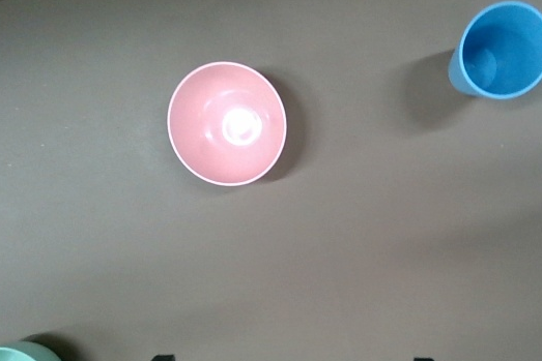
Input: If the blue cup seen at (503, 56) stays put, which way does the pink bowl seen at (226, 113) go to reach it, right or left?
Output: right
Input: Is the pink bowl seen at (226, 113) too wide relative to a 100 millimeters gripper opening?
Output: yes
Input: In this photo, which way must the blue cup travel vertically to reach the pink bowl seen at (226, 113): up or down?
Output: down
